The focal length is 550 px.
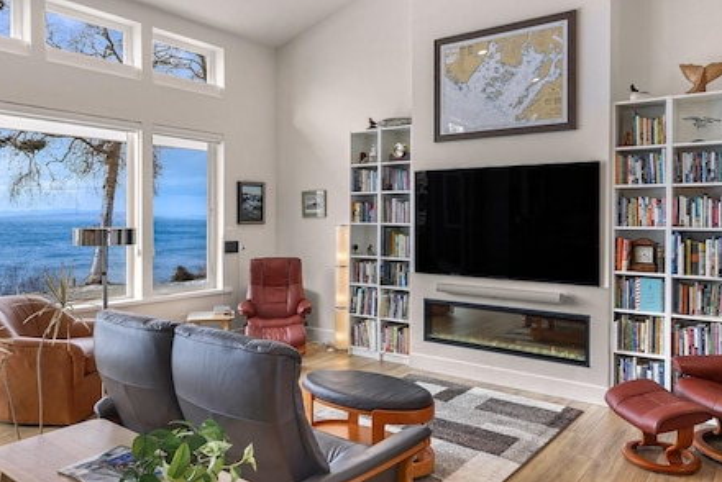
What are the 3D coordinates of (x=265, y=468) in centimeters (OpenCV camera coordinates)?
(-32, 76, 189)

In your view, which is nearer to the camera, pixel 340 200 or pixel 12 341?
pixel 12 341

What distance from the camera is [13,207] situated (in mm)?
4947

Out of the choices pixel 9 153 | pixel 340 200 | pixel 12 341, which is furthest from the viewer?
pixel 340 200

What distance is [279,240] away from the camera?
6887 mm

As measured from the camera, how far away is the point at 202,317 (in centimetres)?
569

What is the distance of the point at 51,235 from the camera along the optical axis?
5165 millimetres

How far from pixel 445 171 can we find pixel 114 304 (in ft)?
11.0

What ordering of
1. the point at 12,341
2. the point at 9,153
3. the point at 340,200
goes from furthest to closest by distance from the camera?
1. the point at 340,200
2. the point at 9,153
3. the point at 12,341

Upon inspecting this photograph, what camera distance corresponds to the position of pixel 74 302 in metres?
5.23

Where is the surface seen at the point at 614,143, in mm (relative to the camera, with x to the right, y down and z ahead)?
(1982, -764, 4154)

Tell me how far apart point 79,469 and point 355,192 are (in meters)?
4.33

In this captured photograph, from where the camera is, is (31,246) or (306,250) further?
(306,250)

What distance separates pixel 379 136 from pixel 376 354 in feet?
7.42

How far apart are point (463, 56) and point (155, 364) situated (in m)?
3.81

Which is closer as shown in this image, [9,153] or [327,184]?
[9,153]

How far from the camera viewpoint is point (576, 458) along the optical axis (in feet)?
10.8

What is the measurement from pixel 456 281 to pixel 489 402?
1.14m

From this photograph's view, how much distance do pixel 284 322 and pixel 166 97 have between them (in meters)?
2.61

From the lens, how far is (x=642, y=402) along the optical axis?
3163 millimetres

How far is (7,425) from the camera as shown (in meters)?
4.00

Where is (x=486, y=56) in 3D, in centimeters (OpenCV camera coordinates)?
(110, -162, 468)

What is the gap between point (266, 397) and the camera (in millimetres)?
1761
